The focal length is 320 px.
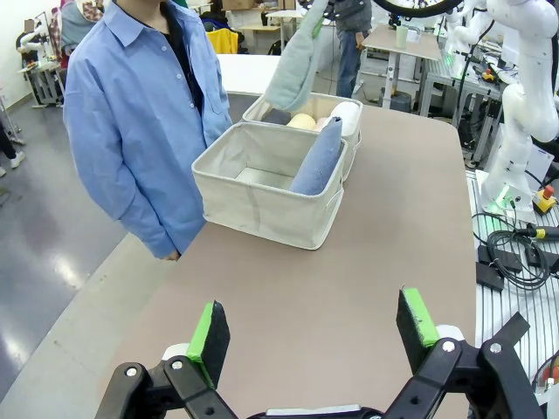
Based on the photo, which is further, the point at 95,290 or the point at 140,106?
the point at 95,290

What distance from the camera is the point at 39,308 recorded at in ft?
4.820

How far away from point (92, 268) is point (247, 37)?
3793mm

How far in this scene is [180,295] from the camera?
1.832 ft

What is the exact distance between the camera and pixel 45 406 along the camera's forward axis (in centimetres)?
103.5

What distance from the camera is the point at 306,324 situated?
51.4 centimetres

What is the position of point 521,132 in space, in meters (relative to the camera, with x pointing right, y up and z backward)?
(0.757, 0.252, -0.752)

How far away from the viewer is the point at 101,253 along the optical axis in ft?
5.878

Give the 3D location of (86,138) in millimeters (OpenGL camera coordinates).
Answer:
(-415, 163, -587)

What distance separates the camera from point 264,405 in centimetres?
41.4

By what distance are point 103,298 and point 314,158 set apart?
150.5cm

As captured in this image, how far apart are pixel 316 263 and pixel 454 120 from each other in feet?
7.914

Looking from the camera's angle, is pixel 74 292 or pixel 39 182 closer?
pixel 74 292

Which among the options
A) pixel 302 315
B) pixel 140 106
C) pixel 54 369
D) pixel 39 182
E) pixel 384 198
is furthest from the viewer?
pixel 39 182

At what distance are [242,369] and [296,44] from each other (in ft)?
1.727

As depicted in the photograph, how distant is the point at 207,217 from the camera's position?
69.5cm

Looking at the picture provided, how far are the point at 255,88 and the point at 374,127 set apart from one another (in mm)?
579

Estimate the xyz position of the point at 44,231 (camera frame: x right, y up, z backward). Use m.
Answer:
(-1.796, -0.141, -1.959)

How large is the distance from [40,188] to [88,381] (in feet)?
6.788

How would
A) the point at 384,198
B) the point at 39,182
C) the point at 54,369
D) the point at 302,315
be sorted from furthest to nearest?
the point at 39,182
the point at 54,369
the point at 384,198
the point at 302,315

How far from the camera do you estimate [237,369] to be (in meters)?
0.457

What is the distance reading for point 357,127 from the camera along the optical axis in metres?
0.734

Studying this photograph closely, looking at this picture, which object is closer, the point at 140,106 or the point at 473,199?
the point at 140,106
